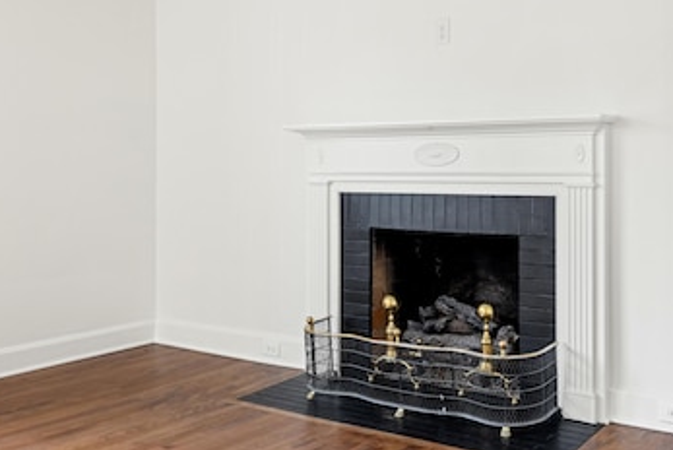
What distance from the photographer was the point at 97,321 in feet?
16.7

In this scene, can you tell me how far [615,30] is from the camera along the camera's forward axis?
354 centimetres

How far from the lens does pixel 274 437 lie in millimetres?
3582

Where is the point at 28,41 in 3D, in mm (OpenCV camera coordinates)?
(-1662, -992, 4670)

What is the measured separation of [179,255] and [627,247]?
108 inches

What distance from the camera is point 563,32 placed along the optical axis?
12.1 feet

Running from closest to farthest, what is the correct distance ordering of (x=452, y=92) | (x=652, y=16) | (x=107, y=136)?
(x=652, y=16), (x=452, y=92), (x=107, y=136)

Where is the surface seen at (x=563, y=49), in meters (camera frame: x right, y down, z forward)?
(1.00, -0.77, 3.69)

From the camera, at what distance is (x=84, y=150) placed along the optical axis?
16.4 ft

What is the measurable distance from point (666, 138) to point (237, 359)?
2642mm

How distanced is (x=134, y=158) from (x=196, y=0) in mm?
1015

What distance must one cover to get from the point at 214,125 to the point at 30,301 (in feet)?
4.56

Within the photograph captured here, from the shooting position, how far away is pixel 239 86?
4.90m

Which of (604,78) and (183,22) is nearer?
(604,78)

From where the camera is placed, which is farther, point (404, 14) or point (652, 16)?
point (404, 14)

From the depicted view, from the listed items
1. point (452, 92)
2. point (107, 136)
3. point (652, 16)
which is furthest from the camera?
point (107, 136)

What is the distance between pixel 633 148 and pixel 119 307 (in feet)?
10.3

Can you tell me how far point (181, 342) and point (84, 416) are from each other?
1.37m

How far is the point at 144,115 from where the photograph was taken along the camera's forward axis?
528cm

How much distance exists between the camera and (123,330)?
17.1 feet

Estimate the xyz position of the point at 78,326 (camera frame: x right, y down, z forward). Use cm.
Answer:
(-145, 57, 500)

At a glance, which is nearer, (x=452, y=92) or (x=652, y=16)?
(x=652, y=16)

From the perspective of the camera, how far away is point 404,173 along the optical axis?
4119 mm
